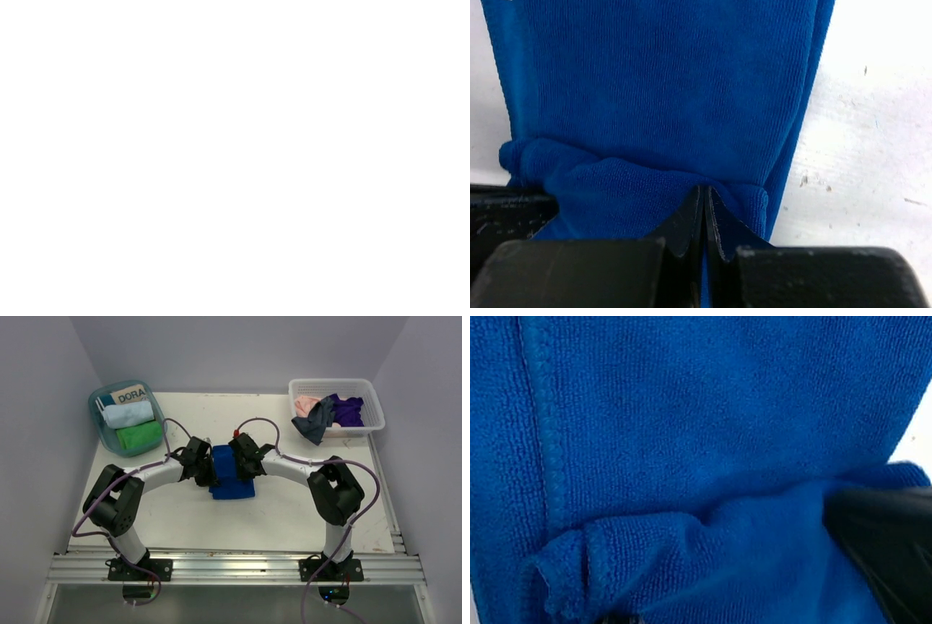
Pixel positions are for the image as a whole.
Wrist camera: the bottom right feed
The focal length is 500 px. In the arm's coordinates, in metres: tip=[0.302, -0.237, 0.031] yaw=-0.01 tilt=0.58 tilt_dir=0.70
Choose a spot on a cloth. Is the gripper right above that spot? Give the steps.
Cloth: at (716, 397)
Going straight down, the gripper lands at: (603, 599)
Gap right in the picture: about 0.036 m
Gap up in the picture: about 0.061 m
Picture right, in the arm's axes = (cos(yaw), sin(yaw)) = (cos(-0.01), sin(-0.01)) = (1.000, -0.010)
Picture up, in the arm's axes = (-sin(yaw), cos(yaw)) = (0.010, 1.000)
Move = gap right * picture right + gap up * picture up = 0.036 * (1.000, -0.010) + 0.061 * (0.010, 1.000) = (0.037, 0.061) m
New position = tip + move = (0.302, -0.237) + (0.037, 0.061) = (0.339, -0.176) m
Distance to move = sqrt(0.037^2 + 0.061^2) = 0.071 m
Lined up (within 0.02 m)? 0.071 >= 0.02, so no
